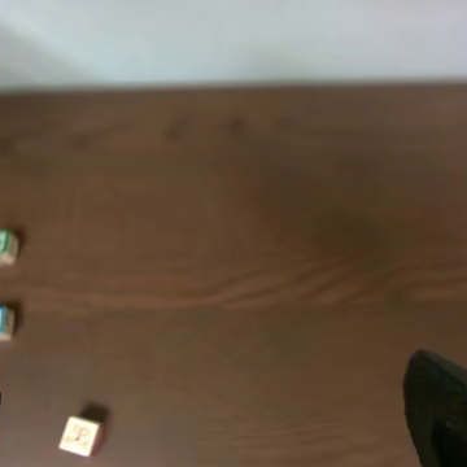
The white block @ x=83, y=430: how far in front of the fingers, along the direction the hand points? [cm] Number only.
22.2
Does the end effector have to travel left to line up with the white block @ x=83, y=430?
Yes
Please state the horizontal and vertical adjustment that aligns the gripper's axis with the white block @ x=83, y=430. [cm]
left 10.9 / down 27.8
